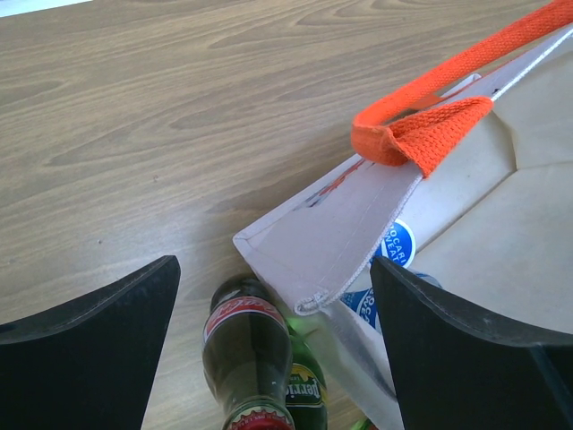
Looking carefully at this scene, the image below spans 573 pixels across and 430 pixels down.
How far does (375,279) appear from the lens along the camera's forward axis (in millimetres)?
144

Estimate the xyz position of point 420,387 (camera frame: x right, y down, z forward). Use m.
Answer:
(0.036, 0.046, 0.095)

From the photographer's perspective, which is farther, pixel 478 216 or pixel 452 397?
pixel 478 216

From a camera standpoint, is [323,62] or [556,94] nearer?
[556,94]

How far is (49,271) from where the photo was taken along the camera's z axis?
331 mm

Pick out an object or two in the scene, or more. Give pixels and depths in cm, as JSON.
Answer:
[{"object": "cola bottle", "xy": [246, 349], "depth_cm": 18.5}, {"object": "green bottle", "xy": [304, 385], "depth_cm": 24.7}]

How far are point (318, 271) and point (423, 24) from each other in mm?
391

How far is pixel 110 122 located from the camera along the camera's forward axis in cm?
34.3

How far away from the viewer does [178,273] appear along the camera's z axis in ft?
0.50

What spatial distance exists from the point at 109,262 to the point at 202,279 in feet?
0.30

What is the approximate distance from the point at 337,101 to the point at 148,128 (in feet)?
0.66

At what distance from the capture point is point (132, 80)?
348 millimetres

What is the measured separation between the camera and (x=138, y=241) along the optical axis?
0.34m

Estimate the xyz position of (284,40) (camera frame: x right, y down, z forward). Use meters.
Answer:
(-0.005, -0.192, 0.376)

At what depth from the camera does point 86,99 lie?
0.34 meters

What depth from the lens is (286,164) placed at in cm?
37.3

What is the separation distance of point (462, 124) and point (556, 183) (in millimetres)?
305
